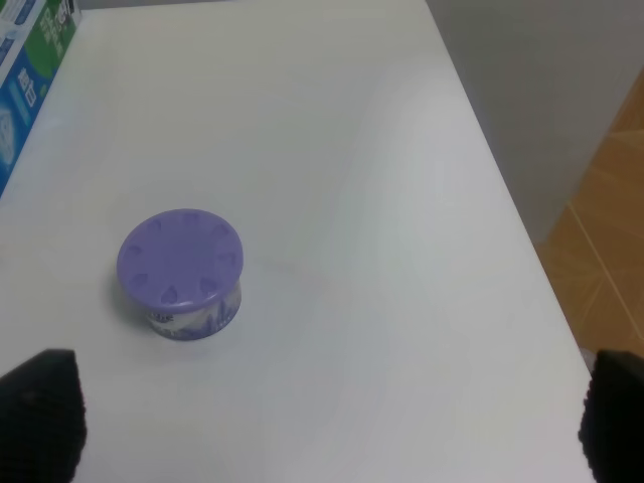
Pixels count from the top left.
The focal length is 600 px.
> Give me the depth of the surface at (418, 139). [cm] Reply in plain English.
Somewhere near 53.5cm.
> The surface at (406, 128) farther than the surface at (31, 411) by (cm)? Reply in plain English.
Depth difference is 44.5cm.
> How far is the surface at (576, 273) from where the picture was taken (cm)? Reply in plain English.
140.2cm or so.
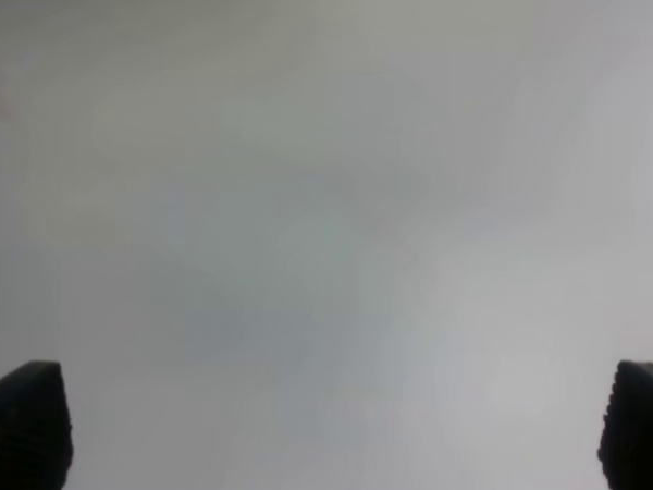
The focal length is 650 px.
> Give me the depth of the surface at (413, 131). [cm] Reply in plain English.
Somewhere near 32.9cm.
> How far is the surface at (266, 203) from where the picture was taken (cm)? Reply in plain English.
33.4cm or so.
